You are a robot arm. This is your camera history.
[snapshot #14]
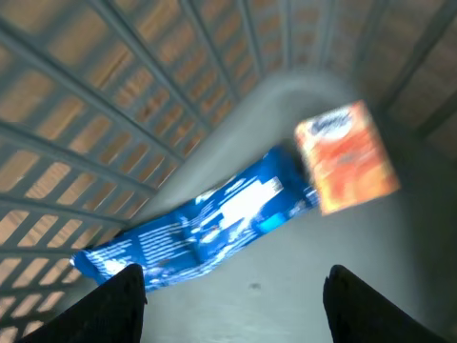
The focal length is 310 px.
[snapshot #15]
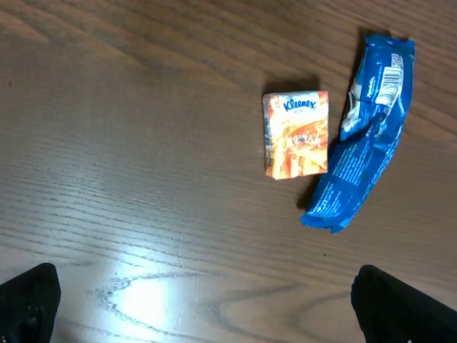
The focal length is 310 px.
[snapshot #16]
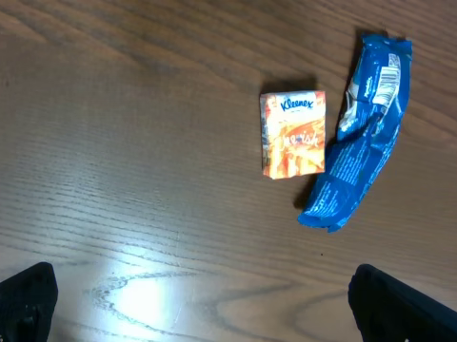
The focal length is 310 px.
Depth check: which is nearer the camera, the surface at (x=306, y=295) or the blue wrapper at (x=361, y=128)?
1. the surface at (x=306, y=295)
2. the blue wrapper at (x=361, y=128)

2

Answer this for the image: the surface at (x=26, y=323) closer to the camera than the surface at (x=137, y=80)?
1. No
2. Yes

2

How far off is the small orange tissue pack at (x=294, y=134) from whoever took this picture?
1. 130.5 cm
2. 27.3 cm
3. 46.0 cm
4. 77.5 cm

2

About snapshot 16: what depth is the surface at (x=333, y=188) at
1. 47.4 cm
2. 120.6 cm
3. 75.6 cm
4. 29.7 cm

4

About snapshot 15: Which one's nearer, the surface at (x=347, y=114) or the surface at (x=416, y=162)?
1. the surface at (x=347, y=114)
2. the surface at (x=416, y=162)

1

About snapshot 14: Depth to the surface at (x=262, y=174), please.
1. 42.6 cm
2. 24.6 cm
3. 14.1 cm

2

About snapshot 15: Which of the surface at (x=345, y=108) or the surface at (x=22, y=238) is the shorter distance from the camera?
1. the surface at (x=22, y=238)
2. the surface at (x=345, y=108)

1

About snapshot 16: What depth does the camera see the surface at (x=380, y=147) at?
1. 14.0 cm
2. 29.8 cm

2

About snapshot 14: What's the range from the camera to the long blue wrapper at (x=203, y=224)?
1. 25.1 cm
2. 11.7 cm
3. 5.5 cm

1

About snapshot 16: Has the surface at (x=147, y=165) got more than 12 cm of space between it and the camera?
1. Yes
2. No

1

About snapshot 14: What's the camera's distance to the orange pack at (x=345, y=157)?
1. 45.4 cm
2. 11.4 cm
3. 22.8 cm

3

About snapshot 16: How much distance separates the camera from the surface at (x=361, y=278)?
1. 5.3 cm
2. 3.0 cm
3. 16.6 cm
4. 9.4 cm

4

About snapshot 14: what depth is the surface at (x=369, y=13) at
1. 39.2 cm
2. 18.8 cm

2

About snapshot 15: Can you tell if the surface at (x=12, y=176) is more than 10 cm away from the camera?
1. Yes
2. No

1

